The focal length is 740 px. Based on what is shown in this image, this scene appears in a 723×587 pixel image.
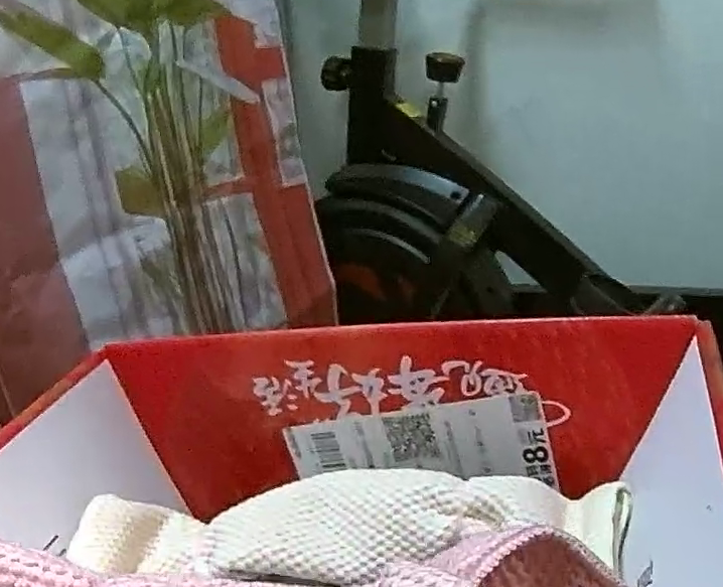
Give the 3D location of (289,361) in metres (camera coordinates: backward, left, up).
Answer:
(-0.358, 0.034, -0.032)

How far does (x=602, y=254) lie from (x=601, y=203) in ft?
0.286

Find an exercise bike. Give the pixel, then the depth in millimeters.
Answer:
(528, 226), 1010 millimeters

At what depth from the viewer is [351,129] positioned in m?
1.114

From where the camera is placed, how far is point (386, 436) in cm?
35.3

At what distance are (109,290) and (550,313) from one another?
597mm

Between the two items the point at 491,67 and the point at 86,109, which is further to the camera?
the point at 491,67

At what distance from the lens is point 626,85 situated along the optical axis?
112.3cm

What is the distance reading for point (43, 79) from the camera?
715 millimetres

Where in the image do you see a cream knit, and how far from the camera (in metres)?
[371,512], 0.286 metres

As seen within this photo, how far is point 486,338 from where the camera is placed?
1.062 ft

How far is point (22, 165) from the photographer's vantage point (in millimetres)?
706

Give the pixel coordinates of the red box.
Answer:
(675, 382)

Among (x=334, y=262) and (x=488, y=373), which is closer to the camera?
(x=488, y=373)

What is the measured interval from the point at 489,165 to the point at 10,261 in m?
0.845

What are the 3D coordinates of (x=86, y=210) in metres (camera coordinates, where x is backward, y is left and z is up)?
(-0.775, 0.296, 0.098)

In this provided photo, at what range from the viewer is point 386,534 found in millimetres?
279

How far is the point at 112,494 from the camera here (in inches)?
14.38

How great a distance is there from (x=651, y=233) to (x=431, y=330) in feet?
3.131

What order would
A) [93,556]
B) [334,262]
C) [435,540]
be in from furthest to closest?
1. [334,262]
2. [93,556]
3. [435,540]
